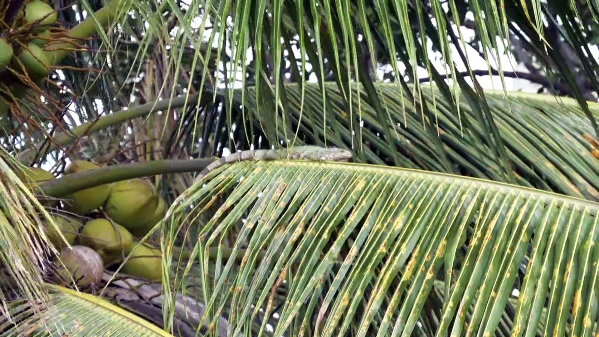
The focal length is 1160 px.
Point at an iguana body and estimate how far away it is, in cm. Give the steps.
Pixel: (280, 155)
Edges: (197, 174), (350, 152)
Span in pixels = √((350 - 197)² + (174 - 152)²) = 155 px
Real span ≈ 53.4 cm
Depth = focal length · real span / span in pixels = 1160 · 53.4 / 155 = 399.6 cm
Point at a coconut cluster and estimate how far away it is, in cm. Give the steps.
Pixel: (108, 229)
Edges: (20, 176), (160, 257)
Span in pixels = √((160 - 20)² + (257 - 176)²) = 162 px
Real span ≈ 64.8 cm
Depth = focal length · real span / span in pixels = 1160 · 64.8 / 162 = 464.0 cm
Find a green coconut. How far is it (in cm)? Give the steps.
Pixel: (132, 202)
Edges: (108, 215), (154, 190)
Span in pixels = √((154 - 108)² + (215 - 190)²) = 52 px
Real span ≈ 21.2 cm
Depth = focal length · real span / span in pixels = 1160 · 21.2 / 52 = 472.9 cm
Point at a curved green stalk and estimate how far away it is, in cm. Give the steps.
Pixel: (119, 175)
Edges: (39, 188), (213, 159)
Span in pixels = √((213 - 39)² + (188 - 159)²) = 176 px
Real span ≈ 67.1 cm
Depth = focal length · real span / span in pixels = 1160 · 67.1 / 176 = 442.2 cm
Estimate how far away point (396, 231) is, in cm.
342.2
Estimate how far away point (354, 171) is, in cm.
380.4
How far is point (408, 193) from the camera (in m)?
3.57
